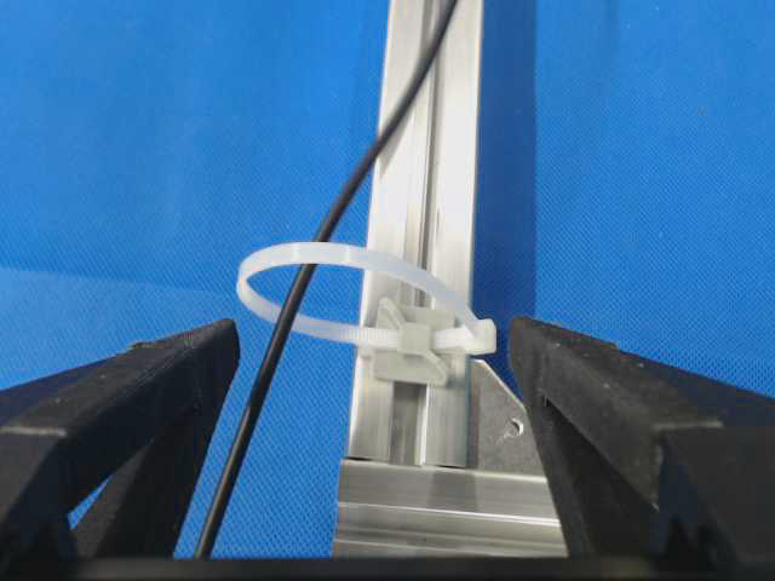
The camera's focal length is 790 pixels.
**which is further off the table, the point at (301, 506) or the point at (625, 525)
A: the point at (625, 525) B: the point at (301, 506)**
A: the point at (625, 525)

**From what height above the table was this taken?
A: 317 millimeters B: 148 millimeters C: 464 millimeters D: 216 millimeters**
D: 216 millimeters

